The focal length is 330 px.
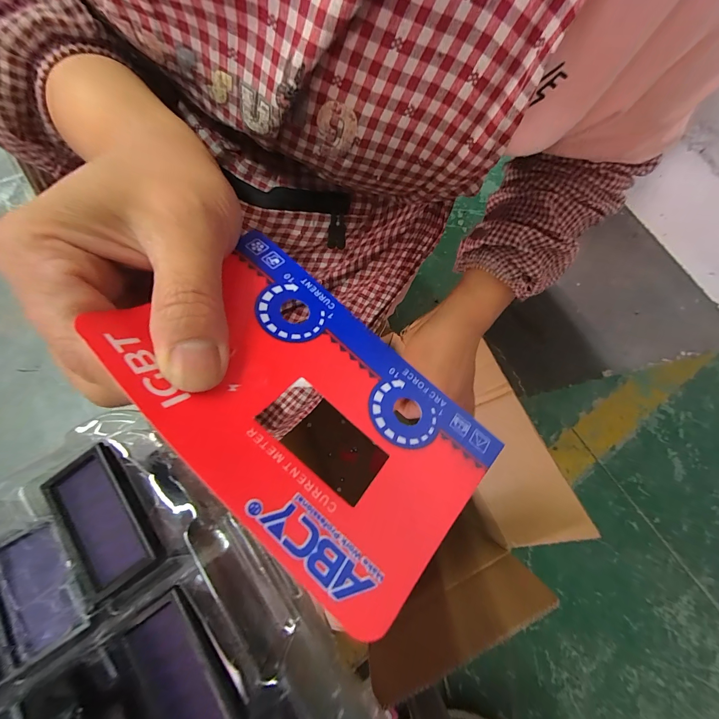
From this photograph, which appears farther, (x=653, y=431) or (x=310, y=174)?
(x=653, y=431)

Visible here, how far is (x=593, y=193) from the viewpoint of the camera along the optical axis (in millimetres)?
276

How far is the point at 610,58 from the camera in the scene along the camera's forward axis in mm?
149

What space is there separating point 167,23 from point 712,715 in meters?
1.64

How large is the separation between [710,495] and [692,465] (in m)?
0.10

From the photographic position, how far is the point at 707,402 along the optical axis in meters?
1.05

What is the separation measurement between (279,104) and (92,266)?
0.377ft

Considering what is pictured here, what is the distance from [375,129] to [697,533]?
4.564 ft

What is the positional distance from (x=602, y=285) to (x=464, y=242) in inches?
11.66

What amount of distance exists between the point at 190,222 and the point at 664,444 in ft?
4.42

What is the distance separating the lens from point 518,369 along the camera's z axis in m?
0.75

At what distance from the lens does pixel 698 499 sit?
96.5 centimetres

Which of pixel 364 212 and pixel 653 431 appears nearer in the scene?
pixel 364 212

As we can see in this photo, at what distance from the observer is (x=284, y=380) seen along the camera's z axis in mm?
120

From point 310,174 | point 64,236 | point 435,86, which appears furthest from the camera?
point 310,174

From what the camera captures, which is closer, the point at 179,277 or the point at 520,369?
the point at 179,277

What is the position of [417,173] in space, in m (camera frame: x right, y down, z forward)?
(0.033, -0.105, 0.184)

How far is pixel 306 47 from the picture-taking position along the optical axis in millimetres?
133

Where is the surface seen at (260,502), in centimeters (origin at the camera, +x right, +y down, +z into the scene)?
(-2.8, 4.0, 9.1)

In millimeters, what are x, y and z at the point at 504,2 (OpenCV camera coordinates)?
(55, -136, 124)

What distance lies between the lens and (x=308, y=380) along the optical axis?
123 millimetres

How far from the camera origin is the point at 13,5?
0.476 ft

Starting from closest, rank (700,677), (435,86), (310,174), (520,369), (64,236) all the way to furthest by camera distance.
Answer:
1. (64,236)
2. (435,86)
3. (310,174)
4. (520,369)
5. (700,677)
